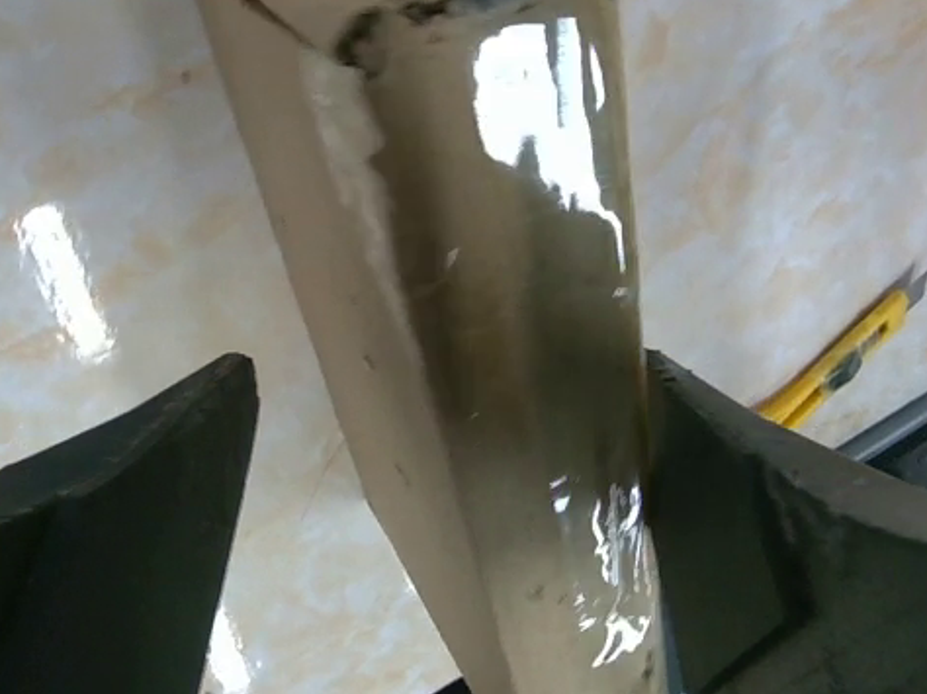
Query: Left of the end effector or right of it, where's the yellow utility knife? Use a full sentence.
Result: The yellow utility knife is positioned to the gripper's right.
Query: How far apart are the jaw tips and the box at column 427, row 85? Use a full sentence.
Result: Measured from the fingertips, the box at column 427, row 85 is 7.8 cm away.
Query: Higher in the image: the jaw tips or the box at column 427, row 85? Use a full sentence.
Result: In the image, the box at column 427, row 85 appears higher than the jaw tips.
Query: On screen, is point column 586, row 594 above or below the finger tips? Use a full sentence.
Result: In the 2D image, point column 586, row 594 is below the finger tips.
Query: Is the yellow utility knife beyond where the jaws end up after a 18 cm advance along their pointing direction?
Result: No
